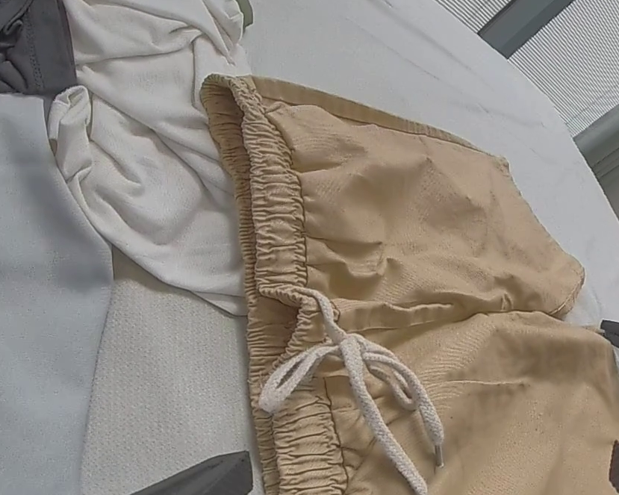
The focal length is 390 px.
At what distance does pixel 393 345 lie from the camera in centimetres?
22.7

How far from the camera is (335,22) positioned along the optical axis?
1.510 feet

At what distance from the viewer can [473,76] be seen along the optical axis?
72.2 cm

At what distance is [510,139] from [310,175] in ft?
1.870

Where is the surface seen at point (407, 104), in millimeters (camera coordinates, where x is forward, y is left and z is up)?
(449, -114, 178)

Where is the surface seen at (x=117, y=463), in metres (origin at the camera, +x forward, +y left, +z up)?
(0.143, 0.082, -0.084)

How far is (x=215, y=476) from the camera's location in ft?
0.271

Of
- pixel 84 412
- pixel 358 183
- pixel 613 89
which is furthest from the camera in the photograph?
pixel 613 89

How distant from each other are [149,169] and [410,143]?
28.1 cm

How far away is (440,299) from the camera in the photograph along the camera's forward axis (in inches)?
10.32

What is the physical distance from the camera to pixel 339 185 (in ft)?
0.741

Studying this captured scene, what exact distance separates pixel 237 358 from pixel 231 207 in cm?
8.3

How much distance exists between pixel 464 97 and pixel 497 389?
0.512 meters

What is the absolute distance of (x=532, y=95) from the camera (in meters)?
1.097

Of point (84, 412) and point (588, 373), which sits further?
point (588, 373)

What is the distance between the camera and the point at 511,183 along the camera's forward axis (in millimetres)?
510

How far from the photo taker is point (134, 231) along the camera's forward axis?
190mm

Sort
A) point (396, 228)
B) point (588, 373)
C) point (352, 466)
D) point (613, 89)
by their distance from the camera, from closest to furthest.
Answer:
point (352, 466), point (396, 228), point (588, 373), point (613, 89)

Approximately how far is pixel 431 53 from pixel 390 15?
0.322 ft

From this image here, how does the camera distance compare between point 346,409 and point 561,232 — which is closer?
point 346,409

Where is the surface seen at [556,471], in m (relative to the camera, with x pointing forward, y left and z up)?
(0.246, -0.195, -0.191)

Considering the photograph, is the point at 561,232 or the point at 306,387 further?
the point at 561,232

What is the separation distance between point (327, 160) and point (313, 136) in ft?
0.055
